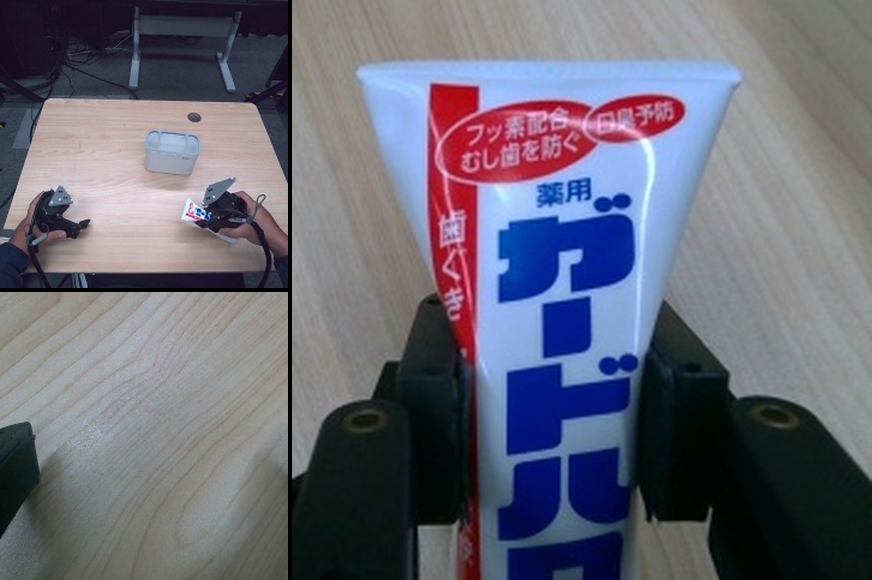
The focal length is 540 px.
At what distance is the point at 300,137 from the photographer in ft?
0.481

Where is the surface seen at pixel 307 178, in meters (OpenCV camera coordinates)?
(-0.079, -0.032, 0.145)

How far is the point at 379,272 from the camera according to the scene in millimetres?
144

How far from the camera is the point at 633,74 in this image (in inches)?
2.89

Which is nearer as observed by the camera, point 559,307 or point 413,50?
point 559,307

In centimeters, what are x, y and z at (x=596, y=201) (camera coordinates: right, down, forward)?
(0.2, -1.2, 7.5)

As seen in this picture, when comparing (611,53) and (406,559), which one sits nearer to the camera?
(406,559)

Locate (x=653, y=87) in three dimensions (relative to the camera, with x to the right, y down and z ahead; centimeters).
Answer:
(0.9, -2.7, 7.3)

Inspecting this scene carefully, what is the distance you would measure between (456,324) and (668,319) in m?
0.036

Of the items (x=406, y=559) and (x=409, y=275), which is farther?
(x=409, y=275)

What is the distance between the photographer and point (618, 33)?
16.9 centimetres

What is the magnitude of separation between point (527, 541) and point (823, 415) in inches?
4.03

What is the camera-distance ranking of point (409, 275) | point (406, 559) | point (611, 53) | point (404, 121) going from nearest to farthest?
point (406, 559) → point (404, 121) → point (409, 275) → point (611, 53)

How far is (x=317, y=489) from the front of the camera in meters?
0.053

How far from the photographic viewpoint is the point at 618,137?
0.242ft

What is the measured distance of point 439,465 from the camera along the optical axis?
74mm

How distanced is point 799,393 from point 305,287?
0.457 feet

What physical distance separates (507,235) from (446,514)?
4.2cm

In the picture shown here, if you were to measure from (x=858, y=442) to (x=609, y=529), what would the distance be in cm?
9.8

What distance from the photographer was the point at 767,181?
0.167 m

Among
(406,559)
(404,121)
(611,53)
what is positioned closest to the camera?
(406,559)

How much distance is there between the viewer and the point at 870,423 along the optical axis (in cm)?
15.9

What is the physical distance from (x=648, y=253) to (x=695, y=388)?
0.066 feet
